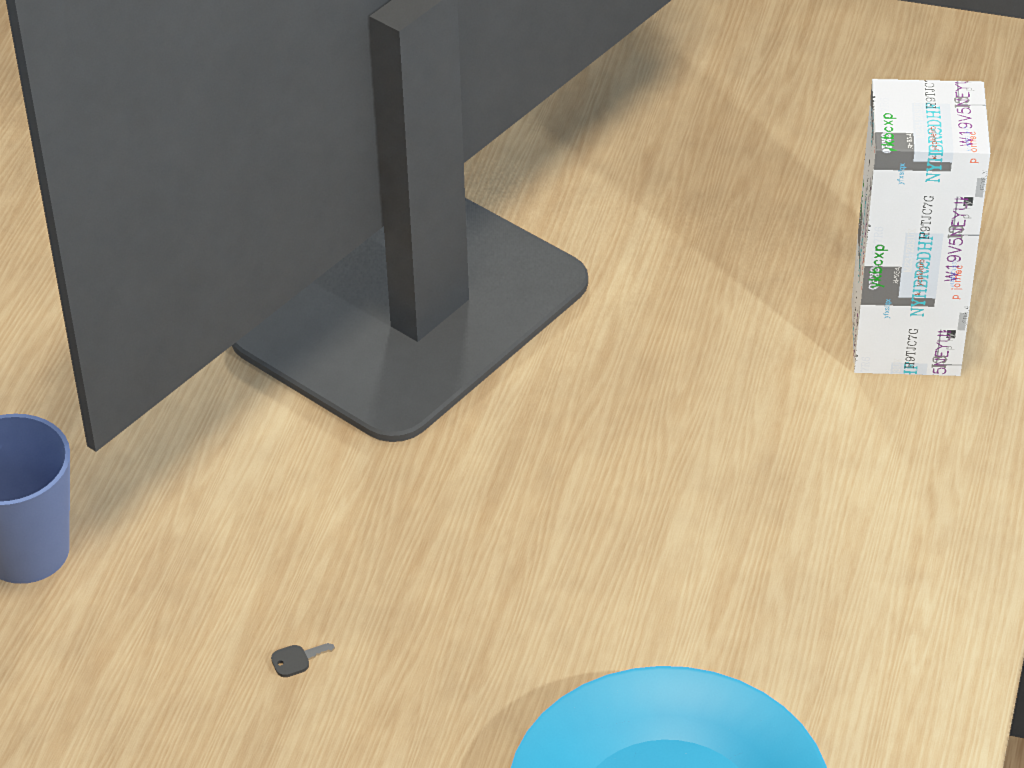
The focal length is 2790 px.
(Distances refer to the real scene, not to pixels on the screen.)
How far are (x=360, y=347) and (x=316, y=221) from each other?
14.3 centimetres

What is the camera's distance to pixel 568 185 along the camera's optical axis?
2.06 metres

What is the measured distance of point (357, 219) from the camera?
184.9cm

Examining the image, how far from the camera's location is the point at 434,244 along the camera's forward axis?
188.8 cm

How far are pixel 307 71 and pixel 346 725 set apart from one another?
0.40 meters

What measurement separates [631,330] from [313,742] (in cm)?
41.2

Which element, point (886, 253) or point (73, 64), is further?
point (886, 253)

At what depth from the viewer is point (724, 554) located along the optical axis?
1800mm

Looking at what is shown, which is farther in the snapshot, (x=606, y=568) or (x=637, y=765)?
(x=606, y=568)

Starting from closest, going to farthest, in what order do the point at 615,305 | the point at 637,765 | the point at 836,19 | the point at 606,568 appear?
1. the point at 637,765
2. the point at 606,568
3. the point at 615,305
4. the point at 836,19

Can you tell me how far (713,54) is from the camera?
2.16 metres

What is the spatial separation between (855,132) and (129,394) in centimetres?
64.3

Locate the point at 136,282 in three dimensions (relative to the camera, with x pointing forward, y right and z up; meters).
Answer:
(1.687, -0.227, 0.061)

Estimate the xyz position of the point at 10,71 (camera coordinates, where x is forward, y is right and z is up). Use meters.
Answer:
(2.165, -0.389, 0.243)

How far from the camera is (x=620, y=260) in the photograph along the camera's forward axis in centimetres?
200.0

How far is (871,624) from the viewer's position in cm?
175.6

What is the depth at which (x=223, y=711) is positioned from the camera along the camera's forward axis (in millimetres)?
1717
